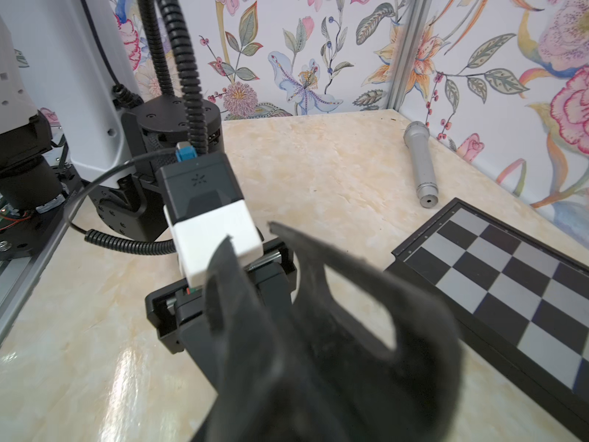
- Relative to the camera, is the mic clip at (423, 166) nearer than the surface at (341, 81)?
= yep
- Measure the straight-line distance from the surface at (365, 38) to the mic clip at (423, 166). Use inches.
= 14.8
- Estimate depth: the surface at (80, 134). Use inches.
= 6.8
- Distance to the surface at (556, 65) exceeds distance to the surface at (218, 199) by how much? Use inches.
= 10.8
